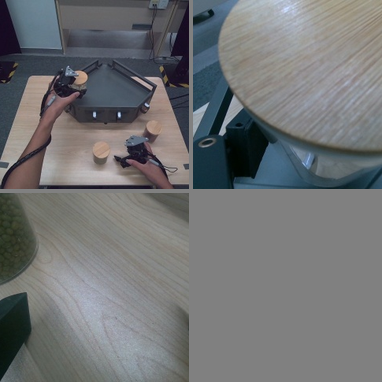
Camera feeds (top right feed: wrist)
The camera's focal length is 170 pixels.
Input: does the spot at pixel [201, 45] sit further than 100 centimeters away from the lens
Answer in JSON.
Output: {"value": true}
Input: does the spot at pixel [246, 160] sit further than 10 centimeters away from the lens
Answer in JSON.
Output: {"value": false}
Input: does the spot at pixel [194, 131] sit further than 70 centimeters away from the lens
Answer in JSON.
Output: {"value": false}
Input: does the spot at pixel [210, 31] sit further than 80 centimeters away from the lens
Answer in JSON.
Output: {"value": true}
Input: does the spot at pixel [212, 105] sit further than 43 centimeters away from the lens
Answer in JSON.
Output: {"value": false}
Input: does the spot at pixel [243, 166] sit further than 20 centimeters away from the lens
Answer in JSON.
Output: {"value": false}
